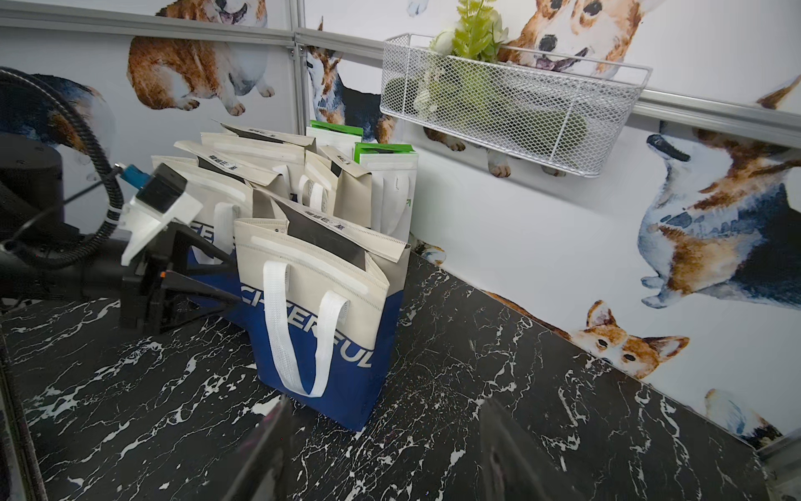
fingertips to the white handle seen at (280, 329): 24.3 cm
